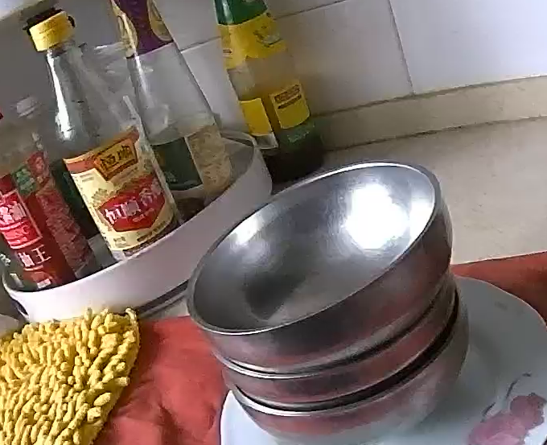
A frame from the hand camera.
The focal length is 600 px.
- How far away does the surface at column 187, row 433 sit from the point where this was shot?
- Approximately 34.0cm.
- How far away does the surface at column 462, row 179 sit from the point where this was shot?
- Approximately 50.1cm.
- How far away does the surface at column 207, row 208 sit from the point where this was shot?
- Approximately 51.0cm.
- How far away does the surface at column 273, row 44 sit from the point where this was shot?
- Approximately 58.8cm.
